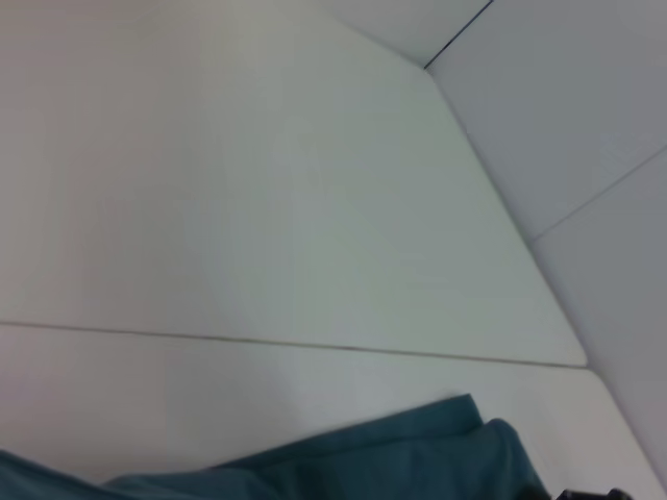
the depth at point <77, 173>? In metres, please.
~0.454 m

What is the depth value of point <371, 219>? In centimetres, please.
~69.9 cm

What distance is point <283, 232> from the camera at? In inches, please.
~22.7 in

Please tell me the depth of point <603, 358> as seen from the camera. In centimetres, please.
~86.6 cm

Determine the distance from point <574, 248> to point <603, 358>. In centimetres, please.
~16.1 cm

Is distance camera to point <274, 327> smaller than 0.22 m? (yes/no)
no

